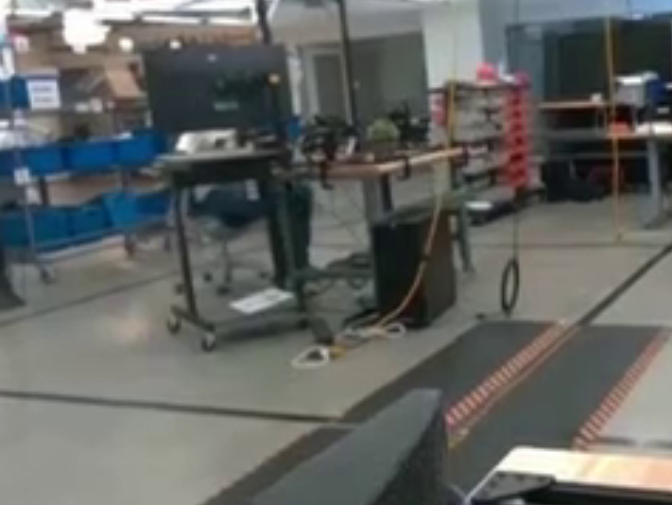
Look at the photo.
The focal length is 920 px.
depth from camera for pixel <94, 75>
6.20 m
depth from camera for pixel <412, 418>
0.09 m
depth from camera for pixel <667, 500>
0.79 m
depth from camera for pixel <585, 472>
0.87 m
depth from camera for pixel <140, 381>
4.24 m
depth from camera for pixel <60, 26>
6.14 m
